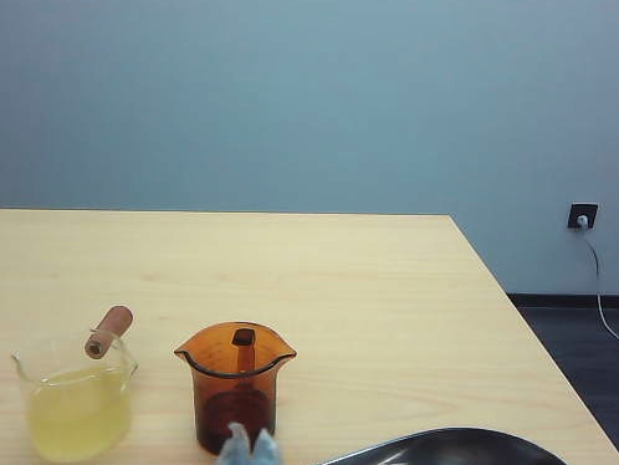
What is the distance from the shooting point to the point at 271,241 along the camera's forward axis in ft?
2.143

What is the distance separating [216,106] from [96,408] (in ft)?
5.029

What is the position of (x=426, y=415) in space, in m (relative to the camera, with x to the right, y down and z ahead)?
(0.079, 0.123, 0.381)

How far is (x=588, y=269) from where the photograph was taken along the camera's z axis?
212.7cm

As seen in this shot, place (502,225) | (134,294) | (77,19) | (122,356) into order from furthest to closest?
(502,225), (77,19), (134,294), (122,356)

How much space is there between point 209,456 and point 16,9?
167.4 cm

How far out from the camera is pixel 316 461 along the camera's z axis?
1.115ft

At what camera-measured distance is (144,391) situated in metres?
0.397

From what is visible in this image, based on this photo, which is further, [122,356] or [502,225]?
[502,225]

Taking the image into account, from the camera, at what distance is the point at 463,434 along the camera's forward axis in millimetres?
297

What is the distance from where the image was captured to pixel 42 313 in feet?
1.604

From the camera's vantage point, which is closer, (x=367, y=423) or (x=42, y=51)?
(x=367, y=423)

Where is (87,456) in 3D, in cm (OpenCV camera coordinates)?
(-13.1, 13.2, 33.5)

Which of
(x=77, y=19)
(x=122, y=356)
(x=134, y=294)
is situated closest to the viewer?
(x=122, y=356)

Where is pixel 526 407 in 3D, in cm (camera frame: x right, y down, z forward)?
(15.0, 12.1, 39.4)

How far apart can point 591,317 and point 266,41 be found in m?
1.532

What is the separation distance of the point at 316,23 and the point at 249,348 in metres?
1.535

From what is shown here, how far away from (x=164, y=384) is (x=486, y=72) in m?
1.687

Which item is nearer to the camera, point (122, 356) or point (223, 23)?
point (122, 356)

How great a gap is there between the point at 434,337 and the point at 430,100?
1.488 meters

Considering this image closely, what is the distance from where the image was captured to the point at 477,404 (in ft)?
1.291

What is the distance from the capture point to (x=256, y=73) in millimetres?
1747

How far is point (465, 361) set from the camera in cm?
44.2
